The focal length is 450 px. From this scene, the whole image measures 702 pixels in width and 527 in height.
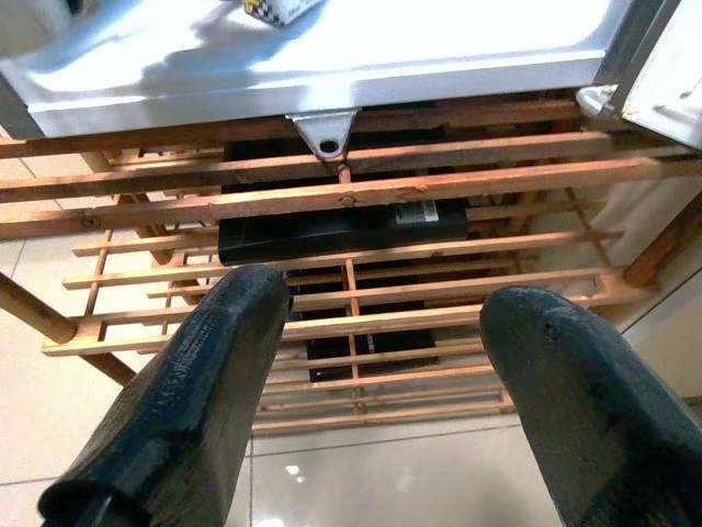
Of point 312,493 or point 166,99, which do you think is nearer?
point 166,99

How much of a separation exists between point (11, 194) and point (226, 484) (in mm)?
304

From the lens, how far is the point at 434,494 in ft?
2.50

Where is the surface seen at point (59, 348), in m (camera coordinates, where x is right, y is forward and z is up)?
(-0.281, 0.425, -0.087)

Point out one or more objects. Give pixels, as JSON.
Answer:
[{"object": "black box", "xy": [330, 225]}]

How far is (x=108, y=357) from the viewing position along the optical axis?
1.593ft

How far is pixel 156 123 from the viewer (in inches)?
11.50

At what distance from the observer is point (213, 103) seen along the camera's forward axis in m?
0.29

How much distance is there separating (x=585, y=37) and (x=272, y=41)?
20.1 cm

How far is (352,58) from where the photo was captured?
28.3 cm

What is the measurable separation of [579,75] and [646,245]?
0.21 metres

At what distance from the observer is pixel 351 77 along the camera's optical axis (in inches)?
11.16

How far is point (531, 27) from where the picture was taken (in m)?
0.29

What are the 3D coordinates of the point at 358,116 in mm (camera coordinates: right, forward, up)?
(4, 306, 97)

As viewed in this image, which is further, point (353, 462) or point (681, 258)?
point (353, 462)

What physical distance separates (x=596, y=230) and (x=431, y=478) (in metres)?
0.53

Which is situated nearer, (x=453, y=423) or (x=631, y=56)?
(x=631, y=56)

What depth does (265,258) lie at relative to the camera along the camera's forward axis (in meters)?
0.47
